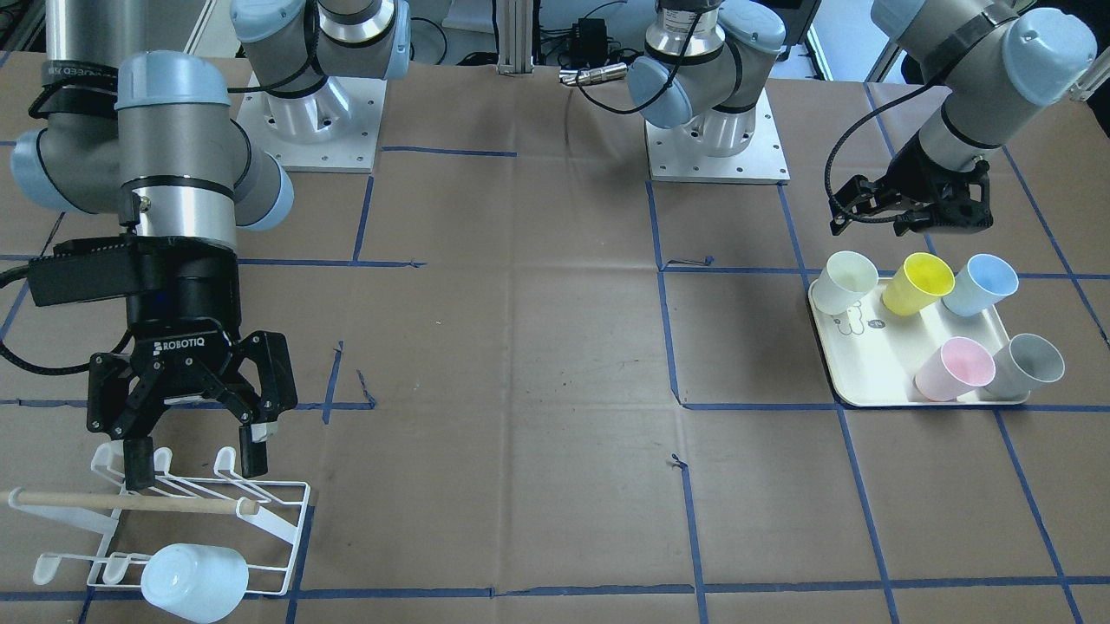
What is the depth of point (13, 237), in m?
0.955
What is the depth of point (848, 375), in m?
0.899
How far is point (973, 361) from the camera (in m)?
0.857
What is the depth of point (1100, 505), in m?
0.828
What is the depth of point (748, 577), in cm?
75.6
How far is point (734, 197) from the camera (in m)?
1.070
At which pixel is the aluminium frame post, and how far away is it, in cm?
(515, 18), 109.0 cm
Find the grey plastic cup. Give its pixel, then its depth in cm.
(1026, 361), 87.9 cm
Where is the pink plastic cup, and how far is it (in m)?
(961, 366), 0.875 m
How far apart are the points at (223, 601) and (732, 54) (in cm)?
96.6
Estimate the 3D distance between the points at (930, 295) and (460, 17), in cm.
201.6
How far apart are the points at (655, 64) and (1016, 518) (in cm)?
79.8
